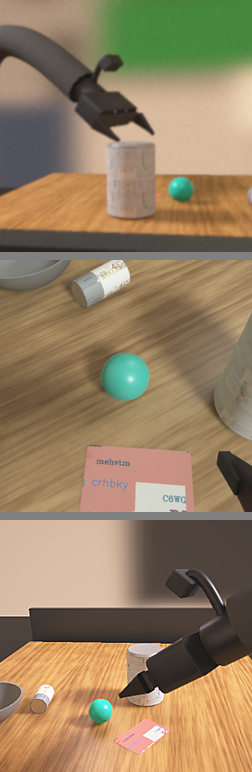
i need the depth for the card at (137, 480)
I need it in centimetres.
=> around 24.0 cm
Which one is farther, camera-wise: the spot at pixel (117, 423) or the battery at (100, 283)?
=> the battery at (100, 283)
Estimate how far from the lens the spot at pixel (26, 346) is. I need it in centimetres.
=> around 31.5 cm
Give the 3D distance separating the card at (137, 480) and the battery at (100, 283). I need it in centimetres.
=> around 20.9 cm
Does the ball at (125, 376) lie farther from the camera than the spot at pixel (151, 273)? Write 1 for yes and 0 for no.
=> 0
